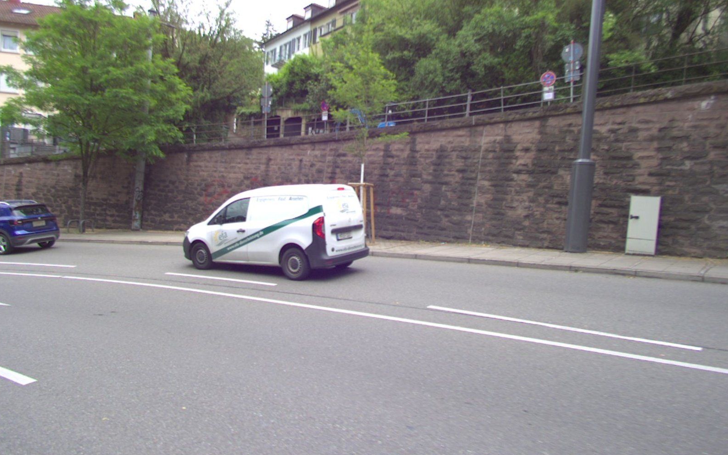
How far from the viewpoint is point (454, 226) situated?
578 inches

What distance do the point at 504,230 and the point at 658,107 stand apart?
4787 millimetres

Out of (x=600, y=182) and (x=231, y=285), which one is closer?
(x=231, y=285)

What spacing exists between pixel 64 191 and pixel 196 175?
7.11 m

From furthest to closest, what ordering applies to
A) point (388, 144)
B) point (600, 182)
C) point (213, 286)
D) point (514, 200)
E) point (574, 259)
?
point (388, 144)
point (514, 200)
point (600, 182)
point (574, 259)
point (213, 286)

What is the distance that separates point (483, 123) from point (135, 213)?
1501 centimetres

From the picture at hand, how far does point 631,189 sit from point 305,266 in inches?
345

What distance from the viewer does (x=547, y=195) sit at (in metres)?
13.3

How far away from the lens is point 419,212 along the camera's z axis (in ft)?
50.2

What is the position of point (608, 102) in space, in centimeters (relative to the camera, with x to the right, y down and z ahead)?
(646, -324, 1260)

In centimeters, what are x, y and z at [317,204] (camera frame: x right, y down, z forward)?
(-87, -41, 839)

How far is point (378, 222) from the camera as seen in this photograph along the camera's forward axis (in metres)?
9.33

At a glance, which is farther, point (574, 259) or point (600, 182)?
point (600, 182)

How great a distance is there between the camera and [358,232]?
8603 millimetres

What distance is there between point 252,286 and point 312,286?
1.11 m

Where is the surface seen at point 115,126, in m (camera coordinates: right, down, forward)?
(-9.79, -3.86, 17.30)

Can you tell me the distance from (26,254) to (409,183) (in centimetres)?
1214

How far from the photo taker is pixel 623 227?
1207cm

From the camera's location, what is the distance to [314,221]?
8357 mm

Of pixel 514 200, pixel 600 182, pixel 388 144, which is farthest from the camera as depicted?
pixel 388 144

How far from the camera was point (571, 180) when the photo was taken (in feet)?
42.5

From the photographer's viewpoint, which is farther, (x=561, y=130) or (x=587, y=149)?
(x=561, y=130)

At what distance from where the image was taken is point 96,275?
9555 mm
